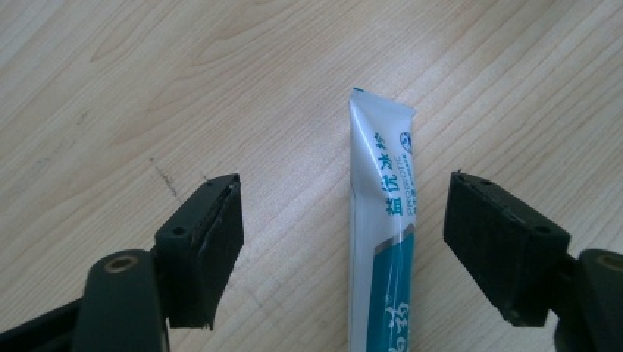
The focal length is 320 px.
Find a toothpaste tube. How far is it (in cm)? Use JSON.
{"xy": [384, 198], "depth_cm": 14.1}
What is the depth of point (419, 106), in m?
0.17
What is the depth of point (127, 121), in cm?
20.0
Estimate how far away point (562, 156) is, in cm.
16.0
